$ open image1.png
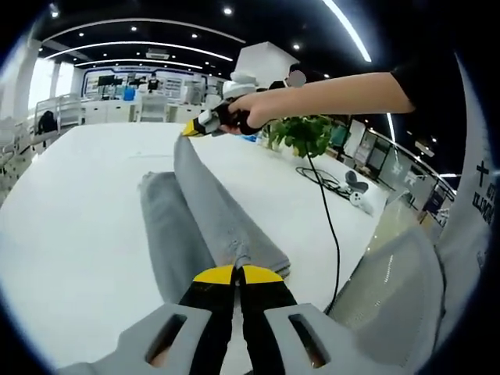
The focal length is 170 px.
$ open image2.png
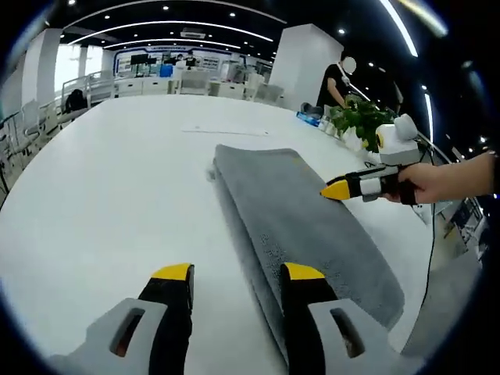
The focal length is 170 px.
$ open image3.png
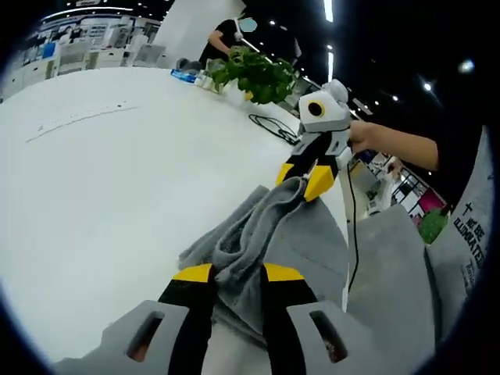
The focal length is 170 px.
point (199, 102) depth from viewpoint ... 0.483m
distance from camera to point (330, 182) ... 0.189m
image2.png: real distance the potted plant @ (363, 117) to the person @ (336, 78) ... 1.060m
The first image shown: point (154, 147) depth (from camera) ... 0.542m
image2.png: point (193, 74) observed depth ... 2.063m
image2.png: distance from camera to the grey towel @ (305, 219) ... 0.176m
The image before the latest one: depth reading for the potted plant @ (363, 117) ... 0.536m
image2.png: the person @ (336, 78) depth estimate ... 1.156m
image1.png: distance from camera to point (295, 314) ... 0.054m
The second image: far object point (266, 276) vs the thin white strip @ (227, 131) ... the thin white strip @ (227, 131)
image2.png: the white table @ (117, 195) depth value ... 0.168m
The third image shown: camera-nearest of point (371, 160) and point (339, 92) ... point (339, 92)
